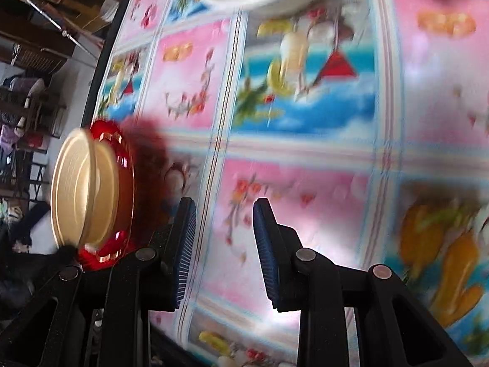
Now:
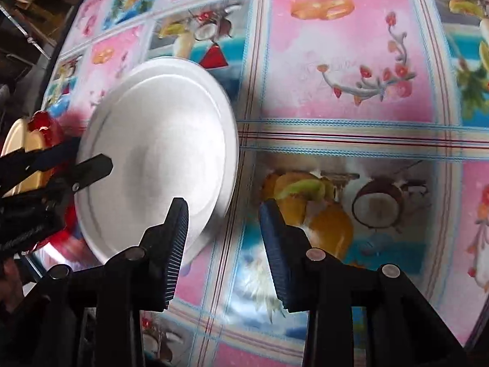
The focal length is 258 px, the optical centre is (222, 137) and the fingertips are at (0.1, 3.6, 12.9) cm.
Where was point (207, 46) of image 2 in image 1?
[327, 51]
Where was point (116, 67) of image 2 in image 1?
[200, 66]
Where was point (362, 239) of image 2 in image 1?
[483, 263]
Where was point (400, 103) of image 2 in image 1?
out of view
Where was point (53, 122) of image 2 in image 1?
[120, 129]
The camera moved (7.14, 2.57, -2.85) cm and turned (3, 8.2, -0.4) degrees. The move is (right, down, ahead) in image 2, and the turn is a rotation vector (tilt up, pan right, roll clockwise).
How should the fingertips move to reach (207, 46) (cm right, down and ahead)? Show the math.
In image 1: (327, 51)
Lens distortion: too large to triangulate
Depth by eye ≈ 22.9 cm
Right of the camera ≈ -1.4 cm
Down from the camera ≈ -8.5 cm
Offset = (right, down, depth) - fingertips = (-1.4, -8.5, 22.9) - (0.1, 3.6, 12.9) = (-1.5, -12.1, 10.0) cm
Between the fingers? no
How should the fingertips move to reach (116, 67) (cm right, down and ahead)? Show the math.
In image 1: (200, 66)
Lens distortion: too large to triangulate
Depth by eye ≈ 29.9 cm
Right of the camera ≈ -13.4 cm
Down from the camera ≈ -9.0 cm
Offset = (right, down, depth) - fingertips = (-13.4, -9.0, 29.9) - (0.1, 3.6, 12.9) = (-13.5, -12.6, 17.0) cm
Between the fingers? no
